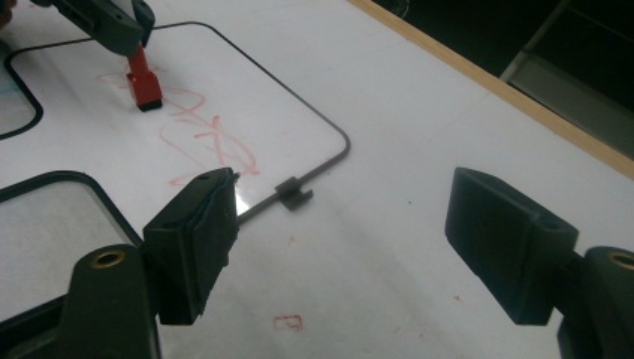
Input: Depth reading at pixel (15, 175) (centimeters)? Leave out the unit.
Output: 16.9
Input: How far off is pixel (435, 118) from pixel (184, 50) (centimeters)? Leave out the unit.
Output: 23.5
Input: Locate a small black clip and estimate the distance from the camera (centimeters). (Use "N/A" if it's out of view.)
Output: (293, 193), 20.4 cm
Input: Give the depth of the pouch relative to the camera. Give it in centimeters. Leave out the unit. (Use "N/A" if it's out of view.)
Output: N/A
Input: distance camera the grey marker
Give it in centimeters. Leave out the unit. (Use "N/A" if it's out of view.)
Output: N/A
